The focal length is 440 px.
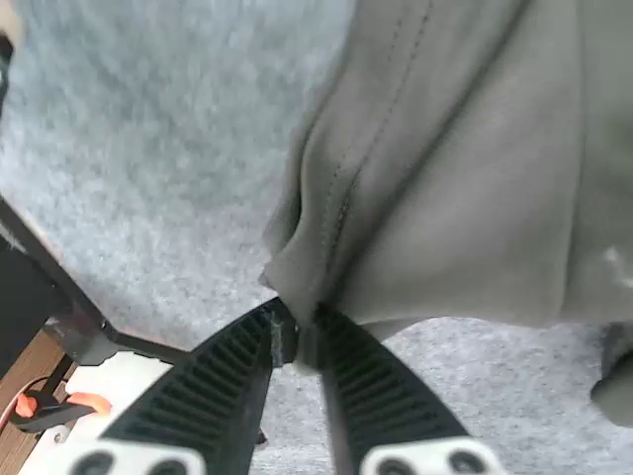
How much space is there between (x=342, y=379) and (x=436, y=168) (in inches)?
2.55

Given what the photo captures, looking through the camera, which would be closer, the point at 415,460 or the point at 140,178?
the point at 415,460

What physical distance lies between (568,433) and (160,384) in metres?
0.22

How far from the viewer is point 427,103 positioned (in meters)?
0.12

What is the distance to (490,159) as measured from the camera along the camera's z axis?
0.405ft

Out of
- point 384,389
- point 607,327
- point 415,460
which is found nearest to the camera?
point 415,460

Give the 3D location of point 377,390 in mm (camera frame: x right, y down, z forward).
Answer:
(11, 32, 94)

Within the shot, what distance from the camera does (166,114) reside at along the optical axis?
142mm

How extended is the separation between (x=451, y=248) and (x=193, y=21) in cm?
9.8

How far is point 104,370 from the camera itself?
0.809ft

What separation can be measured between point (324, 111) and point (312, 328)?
6.1 centimetres

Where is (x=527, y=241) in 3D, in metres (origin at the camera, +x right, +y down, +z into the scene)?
(0.060, 0.001, 0.134)

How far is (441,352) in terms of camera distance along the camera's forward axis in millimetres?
201

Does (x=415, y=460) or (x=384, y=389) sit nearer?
(x=415, y=460)

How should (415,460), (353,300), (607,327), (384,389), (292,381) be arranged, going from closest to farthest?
(415,460) < (384,389) < (353,300) < (607,327) < (292,381)

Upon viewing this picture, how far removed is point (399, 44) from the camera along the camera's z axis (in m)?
0.11

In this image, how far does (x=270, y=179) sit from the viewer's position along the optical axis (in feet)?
0.50

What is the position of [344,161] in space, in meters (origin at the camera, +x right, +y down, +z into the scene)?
(0.005, -0.022, 0.130)

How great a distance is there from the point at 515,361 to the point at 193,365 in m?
0.15

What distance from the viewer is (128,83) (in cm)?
13.7

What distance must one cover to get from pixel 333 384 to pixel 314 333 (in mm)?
24

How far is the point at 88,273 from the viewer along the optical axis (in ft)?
0.66

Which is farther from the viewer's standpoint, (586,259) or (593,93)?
(586,259)
